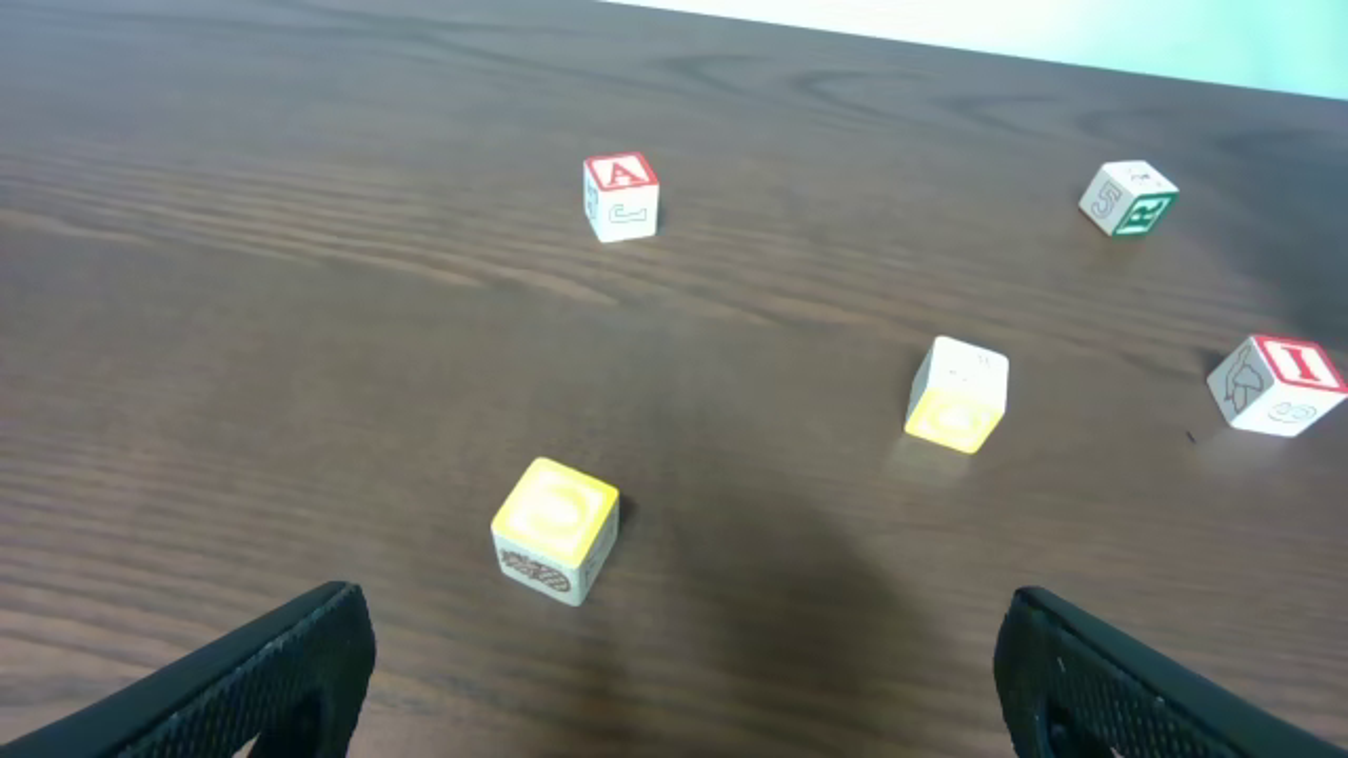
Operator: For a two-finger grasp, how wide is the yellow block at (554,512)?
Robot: 2.9 cm
